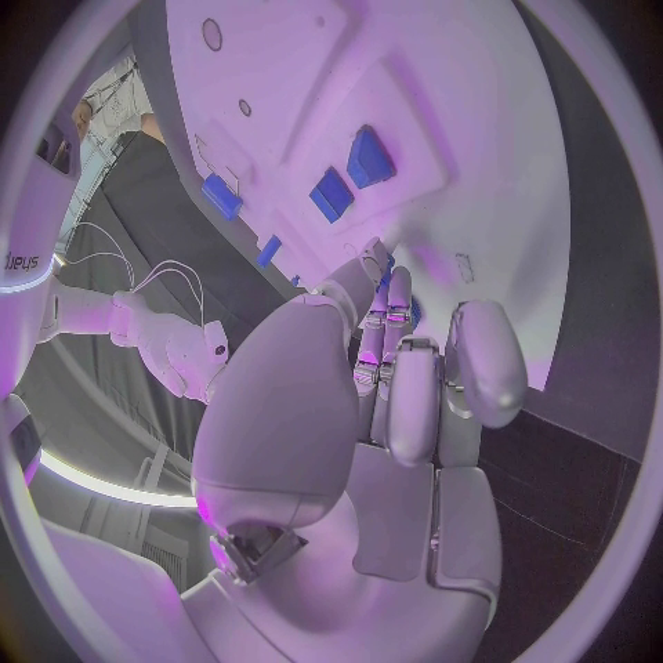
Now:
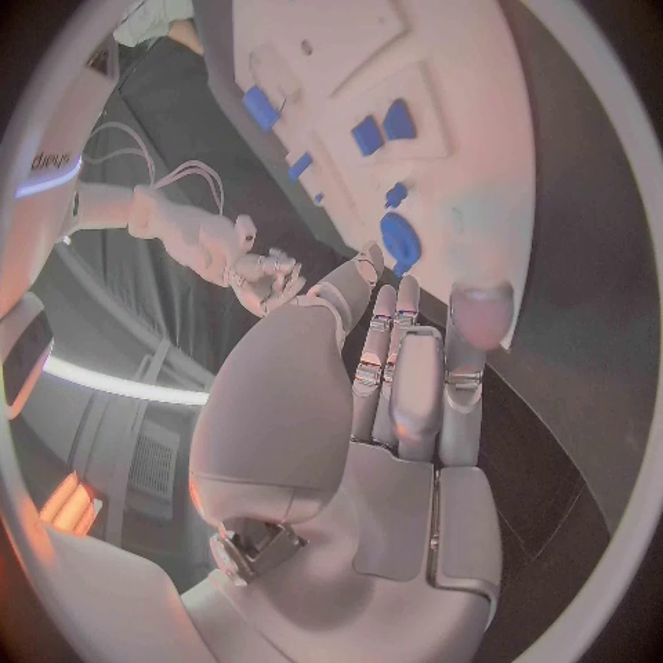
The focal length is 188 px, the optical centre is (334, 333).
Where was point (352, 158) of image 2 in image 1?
[321, 228]
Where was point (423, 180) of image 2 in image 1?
[413, 229]
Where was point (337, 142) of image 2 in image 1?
[302, 216]
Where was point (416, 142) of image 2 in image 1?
[396, 181]
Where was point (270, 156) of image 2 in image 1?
[243, 247]
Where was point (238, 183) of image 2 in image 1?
[219, 277]
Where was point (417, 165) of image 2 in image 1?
[402, 212]
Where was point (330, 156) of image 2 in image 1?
[298, 234]
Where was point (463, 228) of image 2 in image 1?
[473, 274]
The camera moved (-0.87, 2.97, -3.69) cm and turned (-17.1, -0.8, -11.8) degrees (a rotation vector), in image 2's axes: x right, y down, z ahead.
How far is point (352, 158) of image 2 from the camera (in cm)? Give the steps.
Same point in image 1: (321, 228)
Lens distortion: too large to triangulate
Depth by eye ~ 17.5 cm
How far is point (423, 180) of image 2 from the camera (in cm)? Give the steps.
Same point in image 1: (413, 229)
Lens distortion: too large to triangulate
Depth by eye ~ 12.4 cm
